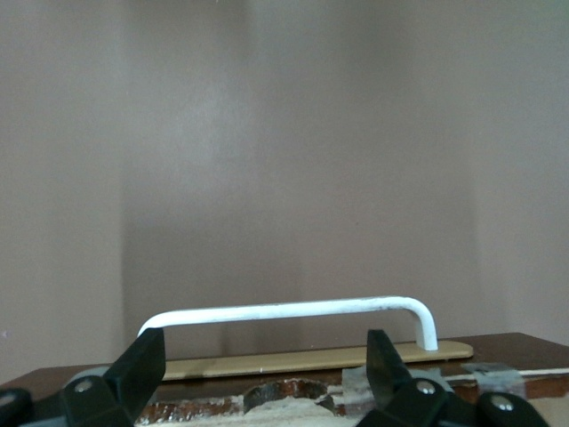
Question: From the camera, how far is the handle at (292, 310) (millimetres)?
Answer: 210 millimetres from the camera.

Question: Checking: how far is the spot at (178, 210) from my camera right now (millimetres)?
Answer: Depth: 330 millimetres.

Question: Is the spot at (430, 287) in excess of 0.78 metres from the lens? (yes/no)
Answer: no

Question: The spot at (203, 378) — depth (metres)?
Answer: It's 0.181 metres away.

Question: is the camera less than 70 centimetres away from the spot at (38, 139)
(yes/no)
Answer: yes

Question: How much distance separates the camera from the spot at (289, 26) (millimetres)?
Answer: Approximately 345 millimetres.

